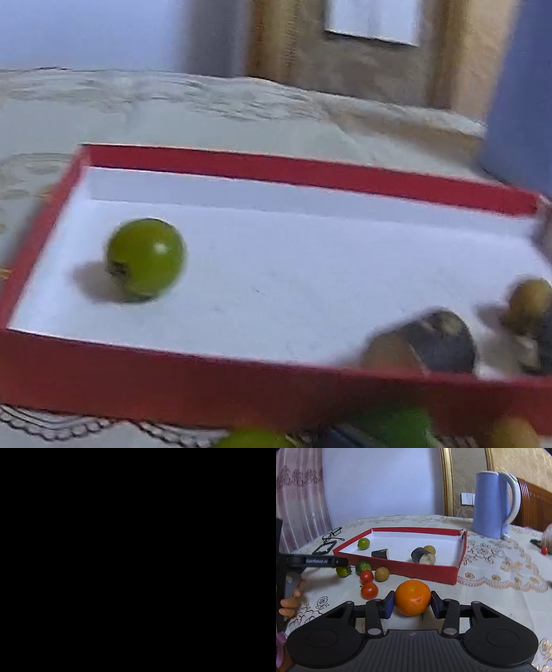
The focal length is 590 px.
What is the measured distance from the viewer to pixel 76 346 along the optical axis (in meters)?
0.170

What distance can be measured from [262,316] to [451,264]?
0.136 meters

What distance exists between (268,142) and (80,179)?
0.707 ft

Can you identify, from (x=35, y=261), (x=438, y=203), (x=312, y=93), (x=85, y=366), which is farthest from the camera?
(x=312, y=93)

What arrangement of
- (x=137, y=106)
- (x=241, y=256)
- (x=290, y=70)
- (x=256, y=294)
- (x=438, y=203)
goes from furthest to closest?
(x=290, y=70), (x=137, y=106), (x=438, y=203), (x=241, y=256), (x=256, y=294)

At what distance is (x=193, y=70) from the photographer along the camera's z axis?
100.9 centimetres

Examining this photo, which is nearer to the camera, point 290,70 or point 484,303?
point 484,303

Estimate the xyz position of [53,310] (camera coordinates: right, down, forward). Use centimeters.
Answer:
(-9.3, 3.6, 23.5)

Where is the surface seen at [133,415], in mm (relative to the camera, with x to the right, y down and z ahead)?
(-46, 64, 186)

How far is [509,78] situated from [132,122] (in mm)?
346

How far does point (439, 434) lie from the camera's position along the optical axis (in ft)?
0.651

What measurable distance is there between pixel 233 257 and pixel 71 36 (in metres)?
0.761

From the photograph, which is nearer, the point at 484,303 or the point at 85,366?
the point at 85,366

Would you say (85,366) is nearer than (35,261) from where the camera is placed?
Yes

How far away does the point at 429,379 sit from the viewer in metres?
0.185

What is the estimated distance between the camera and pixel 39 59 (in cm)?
90.9

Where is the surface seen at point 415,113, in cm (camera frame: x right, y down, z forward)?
(17.3, -13.3, 70.0)

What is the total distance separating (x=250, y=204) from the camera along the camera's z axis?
0.352 metres

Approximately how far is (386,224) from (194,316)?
0.162m

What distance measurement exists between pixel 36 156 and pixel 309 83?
652 millimetres

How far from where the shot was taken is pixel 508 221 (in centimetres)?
38.2

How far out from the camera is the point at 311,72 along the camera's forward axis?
97.6 centimetres

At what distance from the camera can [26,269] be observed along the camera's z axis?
21.6 cm
